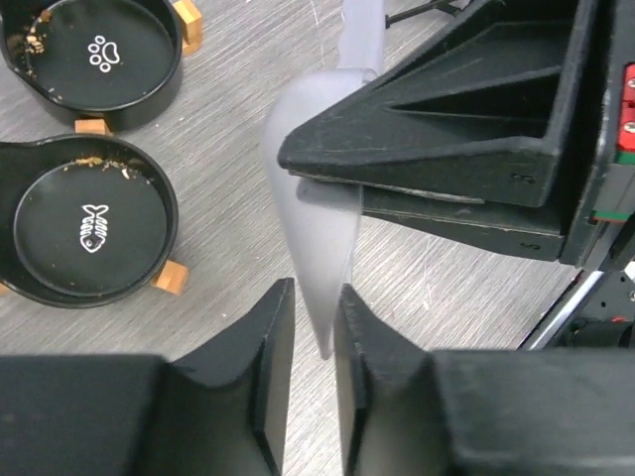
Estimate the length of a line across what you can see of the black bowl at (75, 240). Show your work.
Actual span ≈ 12.6 cm
Edge pixels: (59, 307), (89, 134)
Apparent span = sqrt((89 - 59)^2 + (307 - 134)^2) = 176 px
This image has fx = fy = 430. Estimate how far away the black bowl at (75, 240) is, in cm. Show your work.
Distance from the camera = focal length * actual span / apparent span = 430 * 12.6 / 176 = 30.8 cm
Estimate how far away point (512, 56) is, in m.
0.118
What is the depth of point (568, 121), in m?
0.093
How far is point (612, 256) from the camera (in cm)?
12.1
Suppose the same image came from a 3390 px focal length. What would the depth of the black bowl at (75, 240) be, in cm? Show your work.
Distance from the camera = focal length * actual span / apparent span = 3390 * 12.6 / 176 = 242.7 cm
